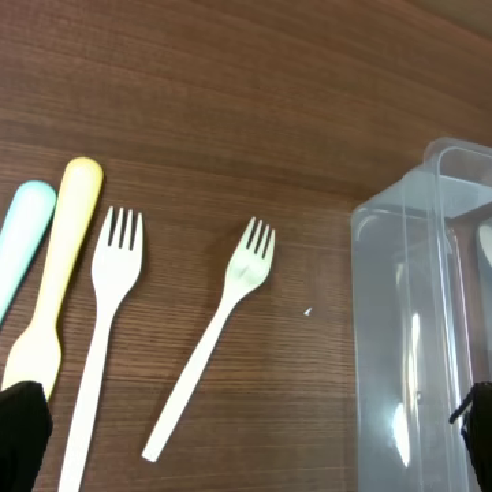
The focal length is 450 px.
In order to align with the pale blue handle at (33, 204), should the arm translate left or right?
=> Left
In order to align with the yellow handle at (82, 178), should the arm translate left or right?
=> Left
In order to align with the yellow plastic utensil at (36, 353), should the arm translate left or right?
=> Left
fingers to the white fork at (249, 267) how far
=> 0.195m
